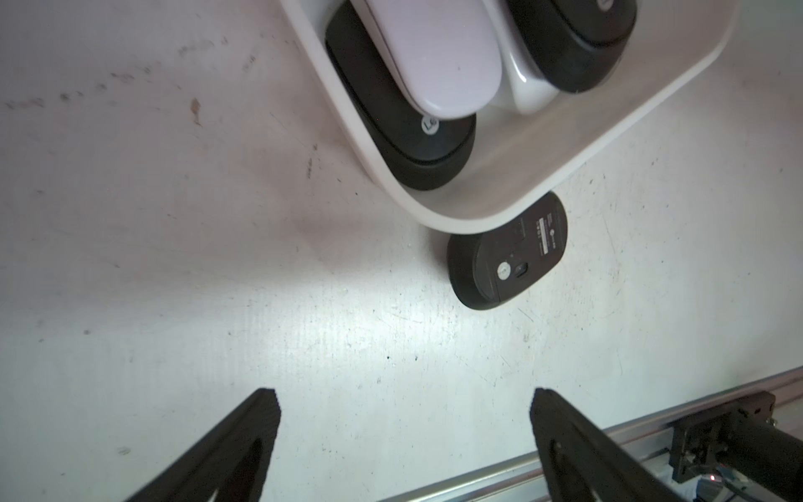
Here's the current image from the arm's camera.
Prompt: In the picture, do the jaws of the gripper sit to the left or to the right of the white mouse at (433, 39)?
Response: left

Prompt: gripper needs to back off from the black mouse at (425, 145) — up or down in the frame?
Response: down

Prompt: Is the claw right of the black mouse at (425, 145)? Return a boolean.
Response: false

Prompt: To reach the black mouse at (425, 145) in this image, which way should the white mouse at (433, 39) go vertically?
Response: down

